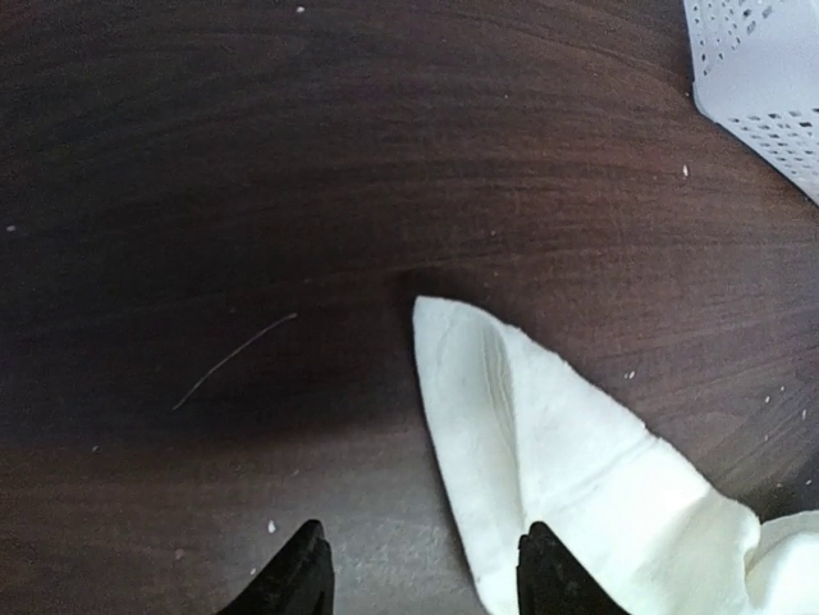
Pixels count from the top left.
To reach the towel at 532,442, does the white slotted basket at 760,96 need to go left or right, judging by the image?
left
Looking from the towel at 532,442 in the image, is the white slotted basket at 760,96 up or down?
up
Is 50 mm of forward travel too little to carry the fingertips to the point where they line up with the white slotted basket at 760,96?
yes
